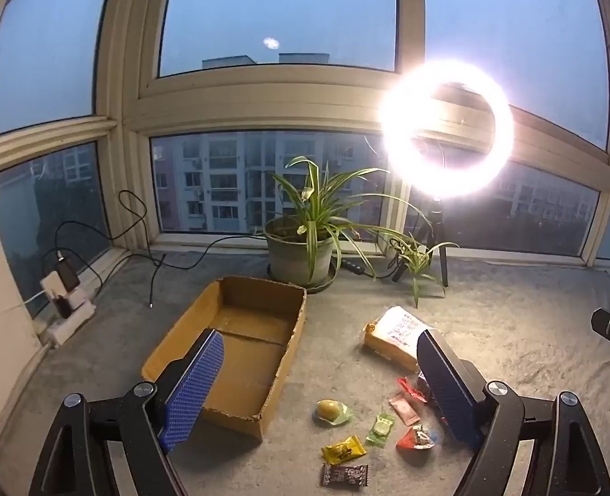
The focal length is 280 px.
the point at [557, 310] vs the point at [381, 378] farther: the point at [557, 310]
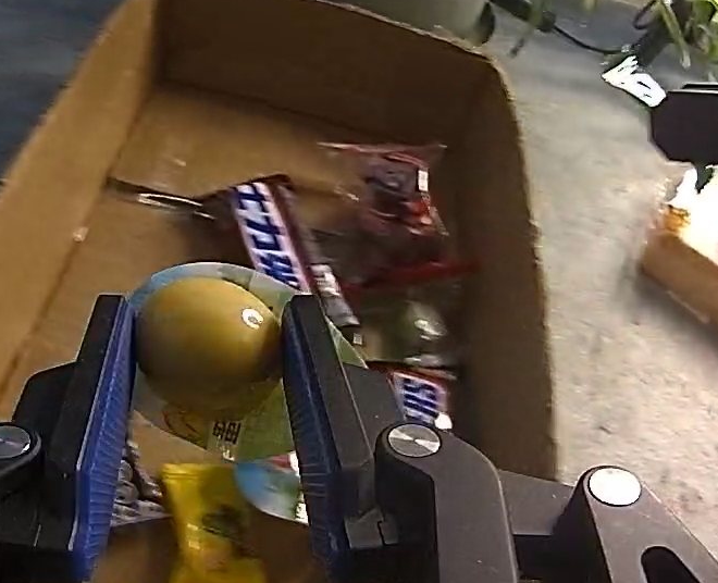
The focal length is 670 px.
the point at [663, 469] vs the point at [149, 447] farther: the point at [663, 469]
